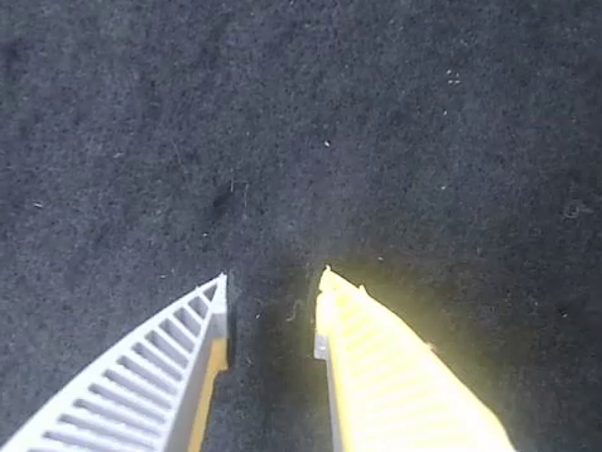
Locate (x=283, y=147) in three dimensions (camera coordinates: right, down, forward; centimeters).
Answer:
(-0.4, -1.9, 13.9)

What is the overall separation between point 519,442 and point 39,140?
13.7cm

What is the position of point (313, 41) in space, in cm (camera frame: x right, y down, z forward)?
(0.3, -4.5, 13.9)

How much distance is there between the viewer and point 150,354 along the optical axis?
95 millimetres

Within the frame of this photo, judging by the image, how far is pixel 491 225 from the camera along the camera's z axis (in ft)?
0.458

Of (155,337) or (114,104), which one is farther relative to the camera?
(114,104)

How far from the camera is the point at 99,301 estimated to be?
14.0 cm

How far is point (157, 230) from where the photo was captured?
139 mm

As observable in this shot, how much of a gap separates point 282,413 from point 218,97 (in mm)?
78

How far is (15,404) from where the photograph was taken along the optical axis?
0.140m

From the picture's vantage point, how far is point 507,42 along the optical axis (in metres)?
0.139

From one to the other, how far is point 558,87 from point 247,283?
0.291 ft

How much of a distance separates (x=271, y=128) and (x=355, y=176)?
0.077 feet

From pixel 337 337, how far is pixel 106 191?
0.069 metres

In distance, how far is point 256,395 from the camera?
0.139m

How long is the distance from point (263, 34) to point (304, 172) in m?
0.035

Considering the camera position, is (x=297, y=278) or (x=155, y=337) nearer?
(x=155, y=337)

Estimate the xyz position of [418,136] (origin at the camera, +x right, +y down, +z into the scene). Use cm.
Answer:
(2.8, -2.2, 13.9)

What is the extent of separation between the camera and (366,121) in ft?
0.456

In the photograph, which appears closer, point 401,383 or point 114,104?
point 401,383

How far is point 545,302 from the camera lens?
0.140 meters
